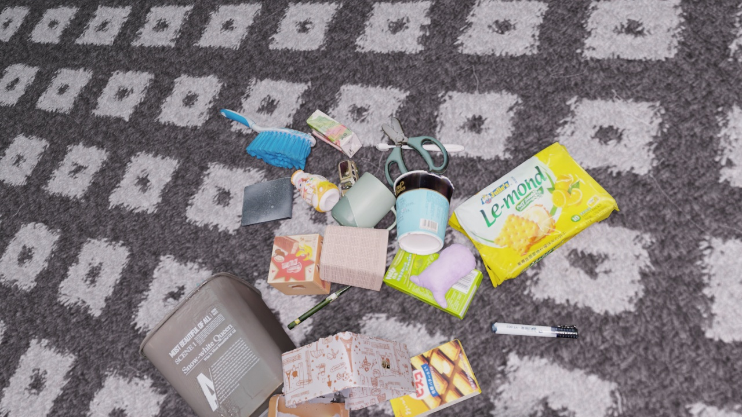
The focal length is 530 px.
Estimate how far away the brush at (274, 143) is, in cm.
120.4
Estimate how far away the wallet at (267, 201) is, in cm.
113.1
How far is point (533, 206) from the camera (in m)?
0.863
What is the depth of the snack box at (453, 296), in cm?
92.7
